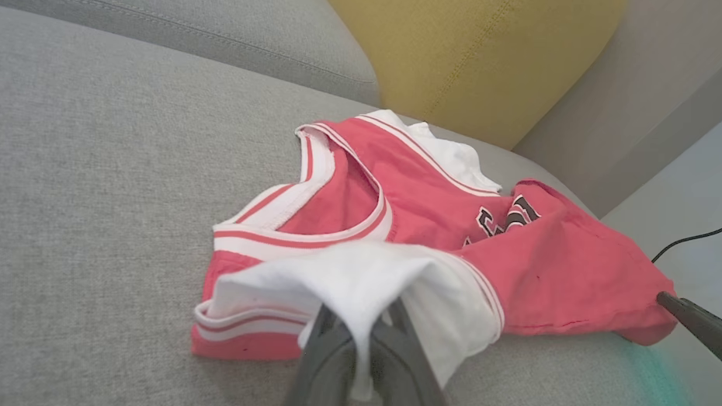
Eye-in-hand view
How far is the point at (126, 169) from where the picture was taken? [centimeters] About 18.8 cm from the camera.
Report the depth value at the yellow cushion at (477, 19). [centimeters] I'd estimate 58.0 cm.
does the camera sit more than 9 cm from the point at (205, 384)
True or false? True.
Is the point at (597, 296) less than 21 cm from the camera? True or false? False.
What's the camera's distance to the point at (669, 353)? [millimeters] Somewhere near 379 mm.
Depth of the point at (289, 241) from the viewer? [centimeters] I'd say 18.5 cm.
